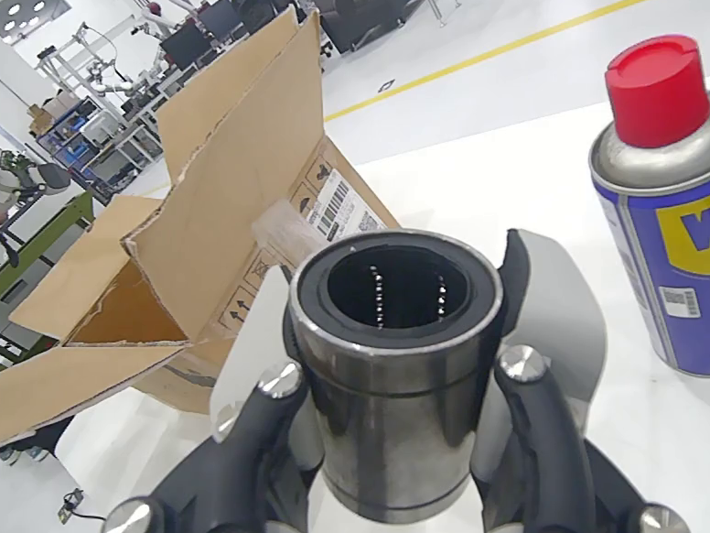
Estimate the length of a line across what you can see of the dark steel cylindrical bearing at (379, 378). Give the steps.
Physical span ≈ 7.7 cm
Edges: (346, 506), (418, 230)
Span in the image = √((418 - 346)² + (506 - 230)²) = 285 px
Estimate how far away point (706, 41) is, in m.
1.52
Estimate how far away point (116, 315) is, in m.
0.52
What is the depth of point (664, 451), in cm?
24.5
